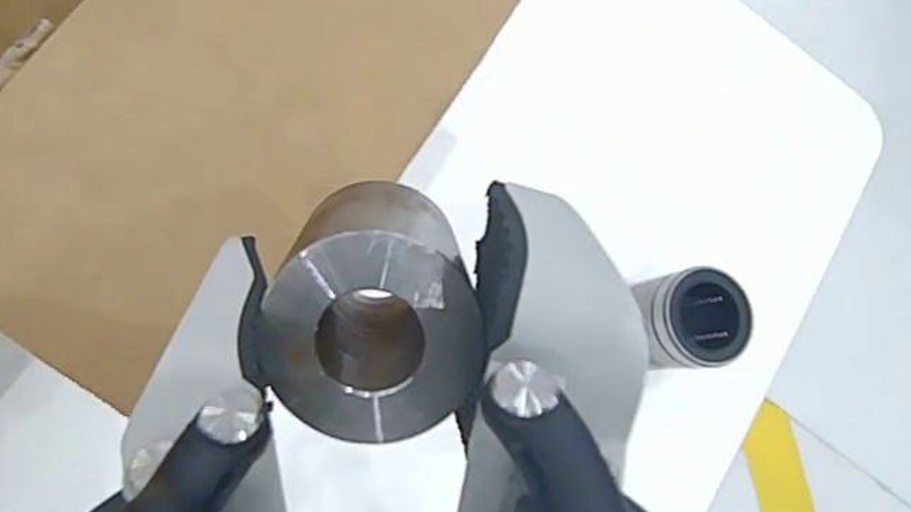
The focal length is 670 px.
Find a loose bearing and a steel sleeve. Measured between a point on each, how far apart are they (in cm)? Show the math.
Loose bearing: at (693, 315), depth ≈ 36.5 cm
Steel sleeve: at (369, 350), depth ≈ 10.7 cm
Difference in the image plane ≈ 17.4 cm
Depth difference = 36.5 - 10.7 = 25.8 cm
Total distance = √(difference in the image plane² + depth difference²) = √(17.4² + 25.8²) = 31.1 cm
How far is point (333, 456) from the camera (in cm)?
36.1
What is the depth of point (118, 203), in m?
0.211
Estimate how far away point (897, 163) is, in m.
1.234
